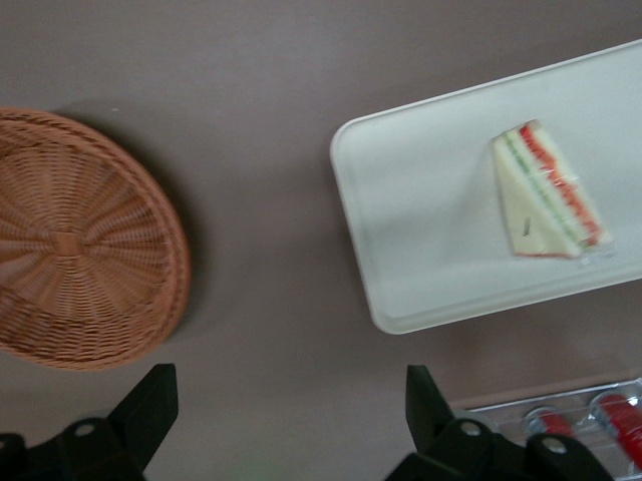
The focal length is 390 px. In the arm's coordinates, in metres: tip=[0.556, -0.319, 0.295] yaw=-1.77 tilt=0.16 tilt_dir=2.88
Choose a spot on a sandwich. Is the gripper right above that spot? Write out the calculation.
Sandwich: pixel (547, 192)
Where the gripper would land: (313, 208)
Offset right in the image: about 0.227 m
Offset up in the image: about 0.029 m
Image right, in the arm's axes = (cos(yaw), sin(yaw)) = (cos(-1.77), sin(-1.77)) = (-0.198, -0.980)
Image up, in the arm's axes = (-sin(yaw), cos(yaw)) = (0.980, -0.198)
Move = offset right * image right + offset up * image up = 0.227 * (-0.198, -0.980) + 0.029 * (0.980, -0.198) = (-0.017, -0.228) m
New position = tip + move = (0.556, -0.319) + (-0.017, -0.228) = (0.539, -0.547) m
Distance to move = sqrt((-0.017)^2 + (-0.228)^2) = 0.229 m
Lined up (within 0.02 m)? 0.229 >= 0.02, so no
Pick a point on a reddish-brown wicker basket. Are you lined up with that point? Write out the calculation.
Reddish-brown wicker basket: pixel (70, 241)
Where the gripper would land: (313, 208)
Offset right in the image: about -0.274 m
Offset up in the image: about -0.031 m
Image right, in the arm's axes = (cos(yaw), sin(yaw)) = (cos(-1.77), sin(-1.77)) = (-0.198, -0.980)
Image up, in the arm's axes = (-sin(yaw), cos(yaw)) = (0.980, -0.198)
Move = offset right * image right + offset up * image up = -0.274 * (-0.198, -0.980) + (-0.031) * (0.980, -0.198) = (0.024, 0.275) m
New position = tip + move = (0.556, -0.319) + (0.024, 0.275) = (0.580, -0.044) m
Distance to move = sqrt(0.024^2 + 0.275^2) = 0.276 m
Lined up (within 0.02 m)? 0.276 >= 0.02, so no
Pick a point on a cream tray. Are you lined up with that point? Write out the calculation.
Cream tray: pixel (421, 251)
Where the gripper would land: (313, 208)
Offset right in the image: about 0.127 m
Offset up in the image: about -0.052 m
Image right, in the arm's axes = (cos(yaw), sin(yaw)) = (cos(-1.77), sin(-1.77)) = (-0.198, -0.980)
Image up, in the arm's axes = (-sin(yaw), cos(yaw)) = (0.980, -0.198)
Move = offset right * image right + offset up * image up = 0.127 * (-0.198, -0.980) + (-0.052) * (0.980, -0.198) = (-0.076, -0.114) m
New position = tip + move = (0.556, -0.319) + (-0.076, -0.114) = (0.480, -0.433) m
Distance to move = sqrt((-0.076)^2 + (-0.114)^2) = 0.137 m
Lined up (within 0.02 m)? 0.137 >= 0.02, so no
